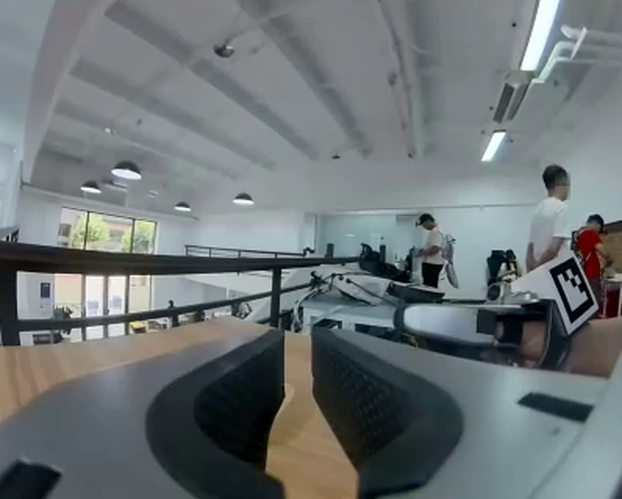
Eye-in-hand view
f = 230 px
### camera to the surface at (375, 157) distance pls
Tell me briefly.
5.49 metres.

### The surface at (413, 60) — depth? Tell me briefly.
About 2.22 metres from the camera.

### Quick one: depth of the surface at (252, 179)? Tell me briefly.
Roughly 6.71 metres from the viewpoint.

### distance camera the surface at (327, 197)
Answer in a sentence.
The depth is 6.03 metres.

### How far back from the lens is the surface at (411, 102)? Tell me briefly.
Maybe 3.06 metres.

